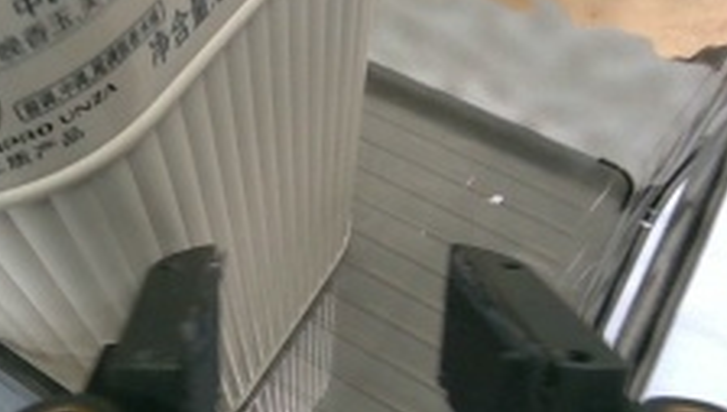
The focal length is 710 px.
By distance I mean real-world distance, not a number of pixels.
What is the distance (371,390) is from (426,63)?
0.106 metres

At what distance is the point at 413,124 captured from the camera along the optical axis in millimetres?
229

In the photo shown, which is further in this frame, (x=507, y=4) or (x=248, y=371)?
(x=507, y=4)

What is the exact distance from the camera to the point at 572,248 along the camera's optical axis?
208 millimetres

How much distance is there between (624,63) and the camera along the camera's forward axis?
198mm

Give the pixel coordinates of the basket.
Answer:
[702, 167]

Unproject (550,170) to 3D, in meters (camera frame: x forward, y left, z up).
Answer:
(0.222, -0.055, 0.010)

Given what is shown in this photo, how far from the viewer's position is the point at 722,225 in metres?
0.217

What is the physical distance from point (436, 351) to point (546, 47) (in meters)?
0.089

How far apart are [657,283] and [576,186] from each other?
0.098 meters

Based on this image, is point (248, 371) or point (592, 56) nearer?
point (248, 371)

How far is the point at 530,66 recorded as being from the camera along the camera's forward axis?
0.212 m

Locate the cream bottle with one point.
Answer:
[118,82]

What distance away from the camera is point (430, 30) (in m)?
0.221

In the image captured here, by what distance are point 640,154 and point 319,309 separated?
0.101m

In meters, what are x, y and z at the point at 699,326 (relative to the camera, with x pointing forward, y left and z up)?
(0.199, -0.089, -0.033)

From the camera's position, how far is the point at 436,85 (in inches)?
9.28

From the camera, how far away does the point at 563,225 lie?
0.212 metres
